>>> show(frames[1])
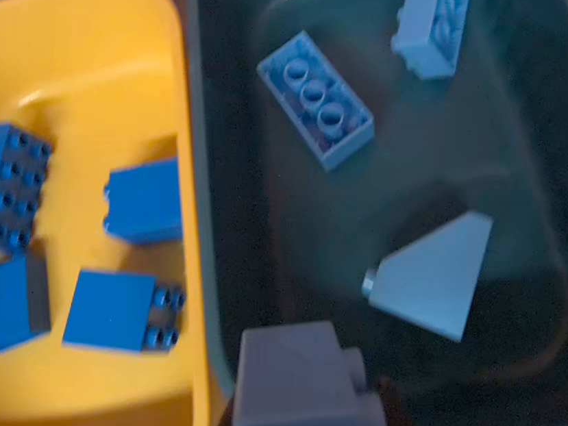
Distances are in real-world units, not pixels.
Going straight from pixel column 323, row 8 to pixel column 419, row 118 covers 8.7 centimetres.
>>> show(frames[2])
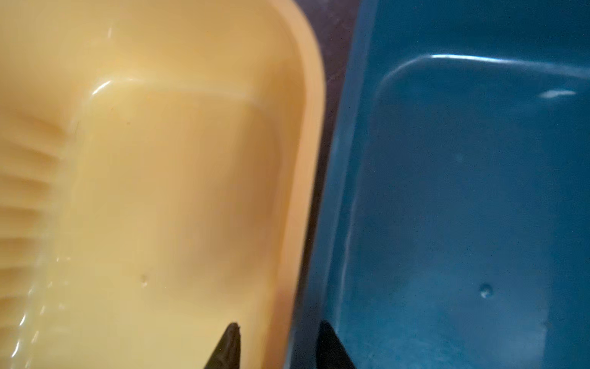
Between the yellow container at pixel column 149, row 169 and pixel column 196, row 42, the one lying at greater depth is the yellow container at pixel column 149, row 169.
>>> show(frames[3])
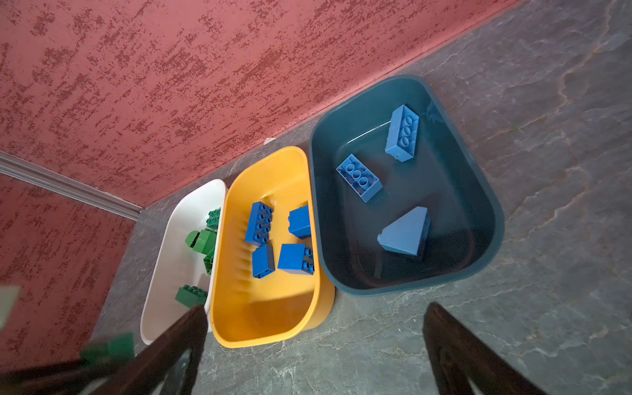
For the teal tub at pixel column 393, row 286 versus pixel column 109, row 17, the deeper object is pixel column 109, row 17.
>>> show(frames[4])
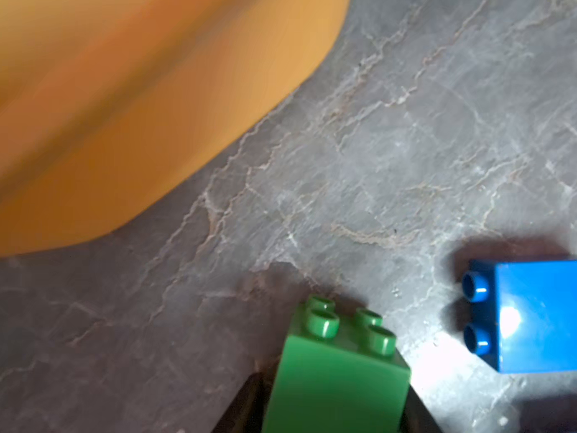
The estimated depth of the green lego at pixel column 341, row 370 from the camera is 6.8 centimetres.
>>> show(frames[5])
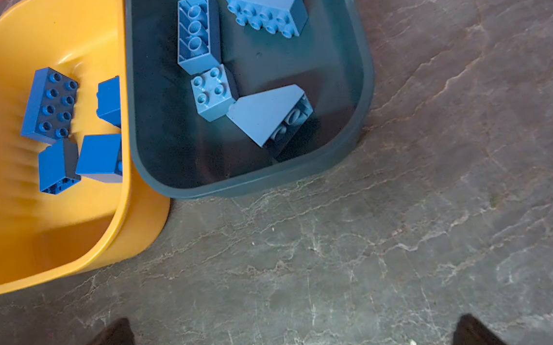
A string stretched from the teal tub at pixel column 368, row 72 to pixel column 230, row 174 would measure 13.3 centimetres.
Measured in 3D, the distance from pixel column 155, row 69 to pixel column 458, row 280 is 25.7 centimetres.
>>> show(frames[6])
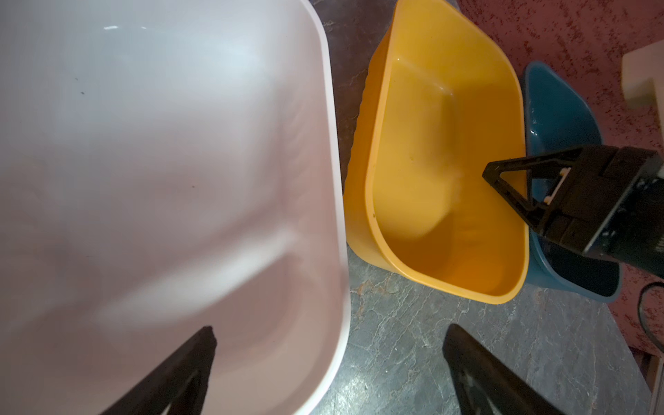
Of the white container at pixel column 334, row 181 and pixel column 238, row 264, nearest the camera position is the white container at pixel column 334, row 181.
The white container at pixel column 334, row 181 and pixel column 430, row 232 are 15.0 centimetres apart.
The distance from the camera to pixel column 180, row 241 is 15.3 centimetres.
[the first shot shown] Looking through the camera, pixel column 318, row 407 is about 7.3 centimetres away.
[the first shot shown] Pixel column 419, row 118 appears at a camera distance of 23.9 centimetres.
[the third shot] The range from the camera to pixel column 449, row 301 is 21.7 centimetres.
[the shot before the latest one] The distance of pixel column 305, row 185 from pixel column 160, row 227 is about 11.9 centimetres.
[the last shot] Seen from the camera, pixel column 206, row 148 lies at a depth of 17.0 centimetres.
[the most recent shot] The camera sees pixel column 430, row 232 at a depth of 23.9 centimetres.
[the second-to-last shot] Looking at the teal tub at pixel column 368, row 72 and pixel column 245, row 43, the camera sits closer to the teal tub at pixel column 368, row 72.
